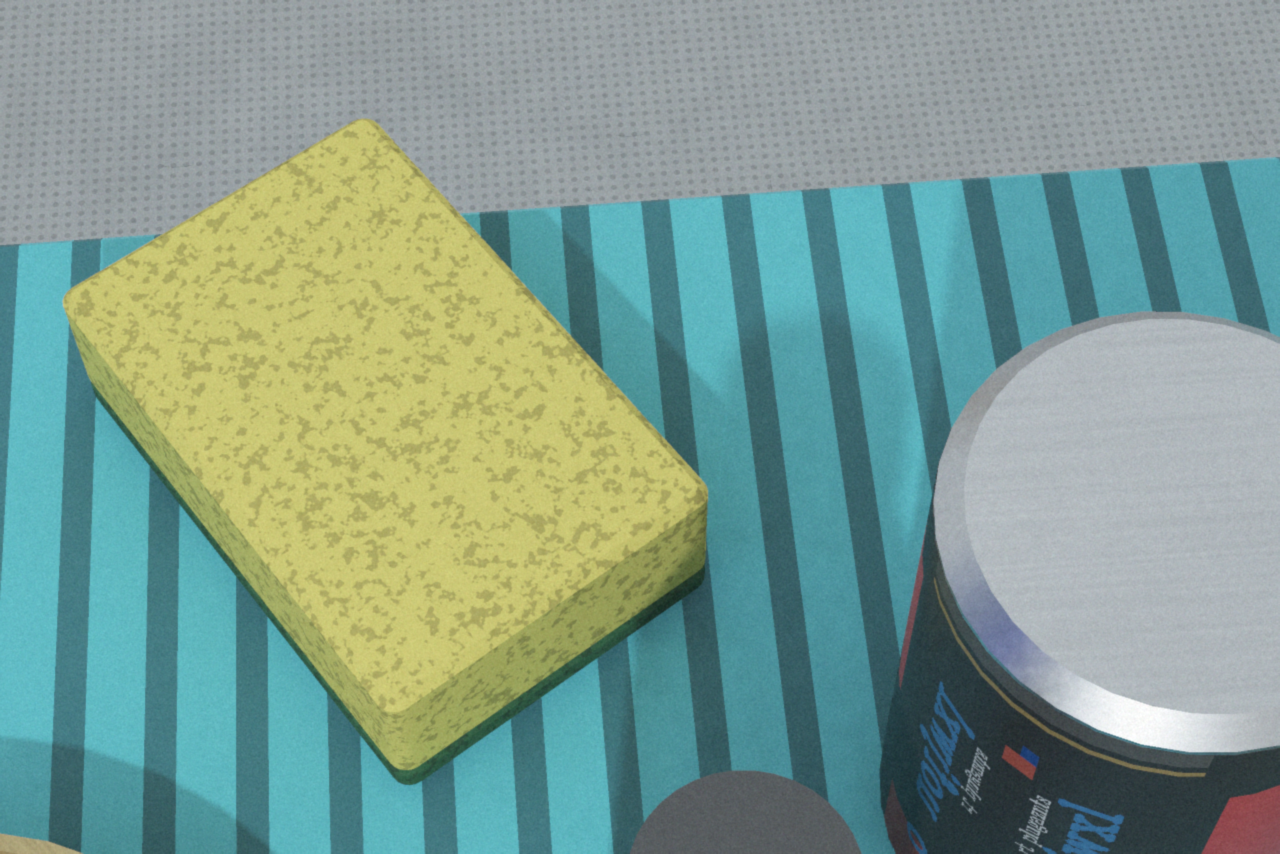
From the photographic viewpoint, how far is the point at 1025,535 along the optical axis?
366 mm

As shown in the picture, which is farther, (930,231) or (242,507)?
(930,231)

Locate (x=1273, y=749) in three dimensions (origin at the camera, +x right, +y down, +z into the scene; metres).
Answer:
(0.089, 0.045, 0.354)

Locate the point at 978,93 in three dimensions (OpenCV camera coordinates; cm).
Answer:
(22.2, -21.9, 165.8)

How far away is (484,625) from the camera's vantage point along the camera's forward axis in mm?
442

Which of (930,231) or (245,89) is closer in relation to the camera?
(930,231)

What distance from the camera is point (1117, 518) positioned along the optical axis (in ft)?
1.205

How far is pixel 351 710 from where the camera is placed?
46.1cm

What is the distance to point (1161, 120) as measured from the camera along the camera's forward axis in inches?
64.80

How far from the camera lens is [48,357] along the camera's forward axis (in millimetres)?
513

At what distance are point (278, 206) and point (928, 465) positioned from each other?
137 mm

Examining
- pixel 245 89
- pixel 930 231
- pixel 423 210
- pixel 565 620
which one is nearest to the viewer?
pixel 565 620

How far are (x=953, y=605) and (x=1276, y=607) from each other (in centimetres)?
4.6

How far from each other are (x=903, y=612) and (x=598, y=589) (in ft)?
0.213

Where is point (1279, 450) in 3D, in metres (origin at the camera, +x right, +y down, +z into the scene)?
(0.095, 0.003, 0.373)

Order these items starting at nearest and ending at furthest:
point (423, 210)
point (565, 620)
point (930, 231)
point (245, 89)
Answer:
1. point (565, 620)
2. point (423, 210)
3. point (930, 231)
4. point (245, 89)

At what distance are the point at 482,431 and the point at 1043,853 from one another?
0.430 feet

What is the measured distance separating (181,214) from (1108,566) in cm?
130.6

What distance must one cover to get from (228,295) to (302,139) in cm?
118.2

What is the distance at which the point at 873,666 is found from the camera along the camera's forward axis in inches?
18.76

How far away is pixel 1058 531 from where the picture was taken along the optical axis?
0.366m

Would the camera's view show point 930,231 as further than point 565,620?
Yes

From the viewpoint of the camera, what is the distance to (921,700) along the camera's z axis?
0.402 meters
